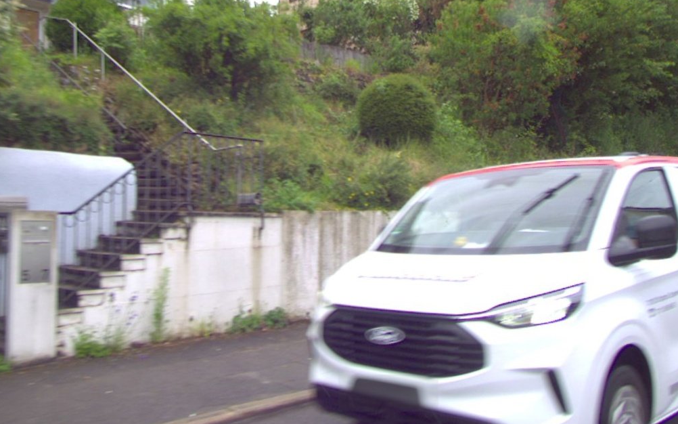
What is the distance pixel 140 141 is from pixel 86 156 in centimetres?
251

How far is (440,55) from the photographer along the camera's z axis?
16.7 m

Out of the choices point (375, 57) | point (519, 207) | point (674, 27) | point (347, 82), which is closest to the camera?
point (519, 207)

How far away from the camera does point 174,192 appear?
9.63 meters

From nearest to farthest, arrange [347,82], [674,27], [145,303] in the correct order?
[145,303], [347,82], [674,27]

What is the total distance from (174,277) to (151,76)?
549cm

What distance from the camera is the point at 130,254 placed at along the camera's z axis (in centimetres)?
711

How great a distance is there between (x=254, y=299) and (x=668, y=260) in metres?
4.98

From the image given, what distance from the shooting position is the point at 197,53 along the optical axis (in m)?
11.7

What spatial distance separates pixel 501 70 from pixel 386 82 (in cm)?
296

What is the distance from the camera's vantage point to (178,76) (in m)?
12.2

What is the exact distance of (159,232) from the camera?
7460 mm

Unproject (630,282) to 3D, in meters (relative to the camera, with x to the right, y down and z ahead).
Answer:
(1.69, 0.40, 4.24)

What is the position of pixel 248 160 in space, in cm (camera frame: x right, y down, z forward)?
(-129, -71, 944)

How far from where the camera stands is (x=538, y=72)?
1438 centimetres

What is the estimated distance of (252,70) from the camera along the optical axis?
11036mm

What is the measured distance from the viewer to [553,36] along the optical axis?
14.2 m

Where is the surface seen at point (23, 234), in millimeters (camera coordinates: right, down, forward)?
(-3068, 219, 6187)

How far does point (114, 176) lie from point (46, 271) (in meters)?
1.43

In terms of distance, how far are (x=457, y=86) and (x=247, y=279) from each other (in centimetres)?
984

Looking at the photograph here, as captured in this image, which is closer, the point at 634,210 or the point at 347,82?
the point at 634,210

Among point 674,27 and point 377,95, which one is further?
point 674,27

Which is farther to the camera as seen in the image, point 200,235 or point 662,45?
point 662,45
